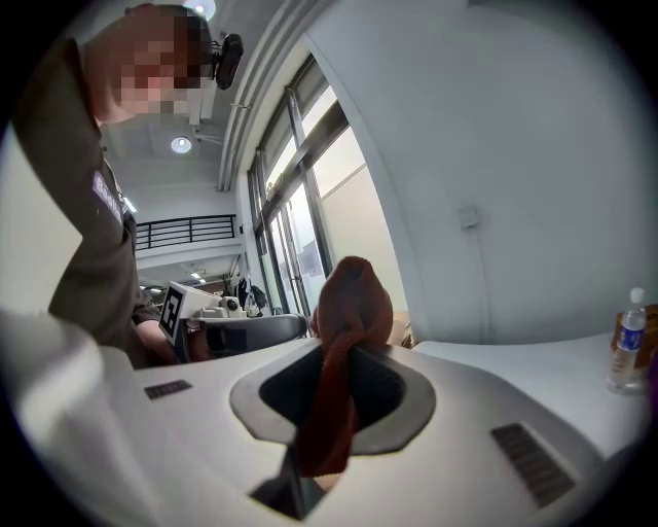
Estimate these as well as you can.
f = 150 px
(1) depth of the cloth
In feet, please.
Solution: 0.3
(2) So how far is the spot at [340, 166] from the spot at [318, 142] (feet)?
Solution: 1.4
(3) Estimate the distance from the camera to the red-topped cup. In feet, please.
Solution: not visible
(4) depth of the spot at [342, 125]
In feet, please.
Solution: 4.0
